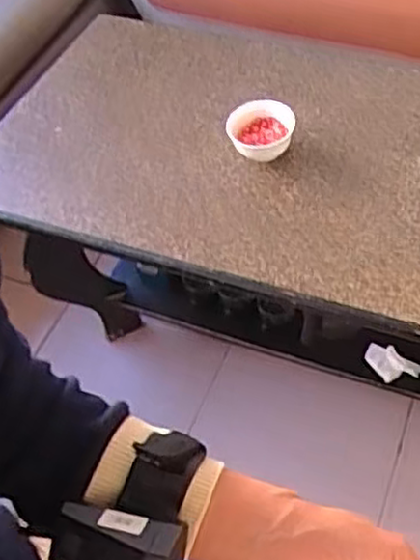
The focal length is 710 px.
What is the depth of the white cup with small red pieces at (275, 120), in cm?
123.3
